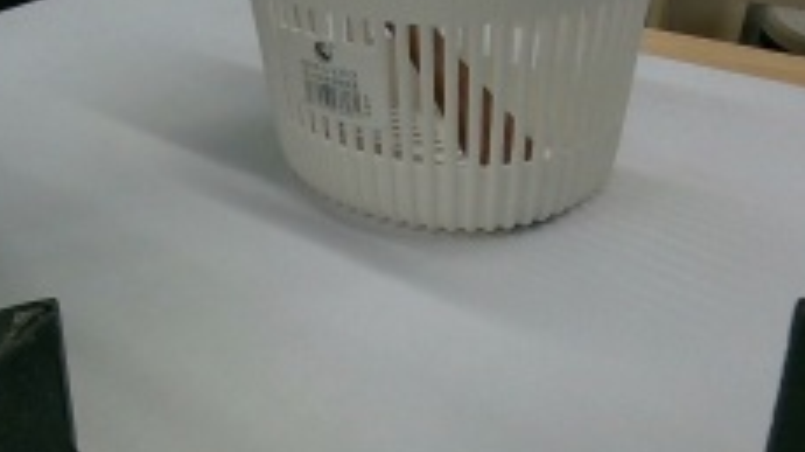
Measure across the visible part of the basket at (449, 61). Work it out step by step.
True size ≈ 13.9 cm
Edge pixels: (272, 94), (643, 22)
Size in pixels = √((643 − 272)² + (94 − 22)²) = 378 px
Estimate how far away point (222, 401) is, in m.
0.229
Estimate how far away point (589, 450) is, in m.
0.205
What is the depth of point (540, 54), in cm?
24.5
